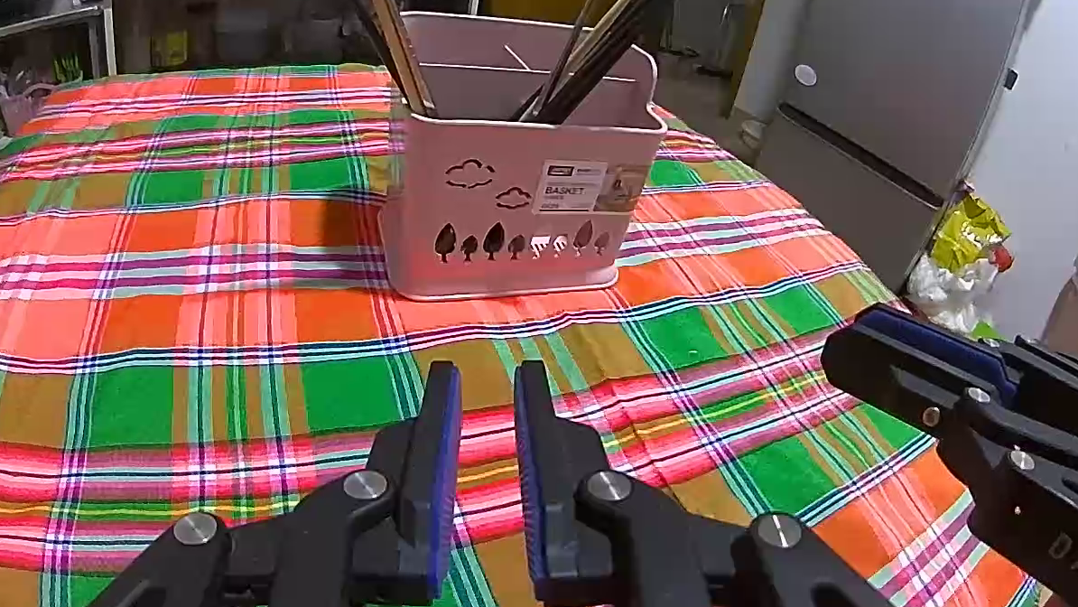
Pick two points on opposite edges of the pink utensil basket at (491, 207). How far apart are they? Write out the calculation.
Physical span ≈ 17.3 cm
Opposite edges: (510, 294), (539, 21)
Apparent span = √((539 − 510)² + (294 − 21)²) = 275 px
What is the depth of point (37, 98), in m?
0.892
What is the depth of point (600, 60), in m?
0.259
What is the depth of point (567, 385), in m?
0.275
